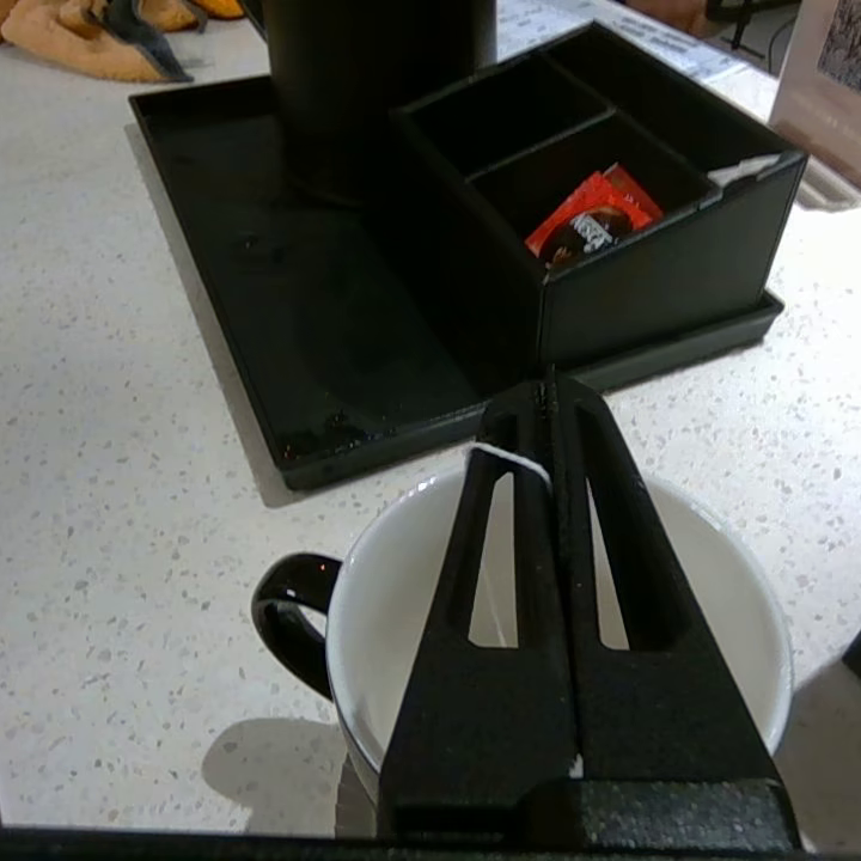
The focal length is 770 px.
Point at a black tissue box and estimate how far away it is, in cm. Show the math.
Location: (581, 109)
Edges: (405, 282), (766, 126)
Apparent size = √((766 - 405)² + (282 - 126)²) = 393 px
Real size ≈ 18.0 cm
Depth = focal length × real size / apparent size = 770 × 18.0 / 393 = 35.3 cm
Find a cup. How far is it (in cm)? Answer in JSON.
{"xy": [374, 590], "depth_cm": 16.0}
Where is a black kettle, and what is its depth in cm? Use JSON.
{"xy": [364, 55], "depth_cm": 38.3}
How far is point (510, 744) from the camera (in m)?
0.071
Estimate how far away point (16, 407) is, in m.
0.332
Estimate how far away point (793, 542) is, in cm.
28.5
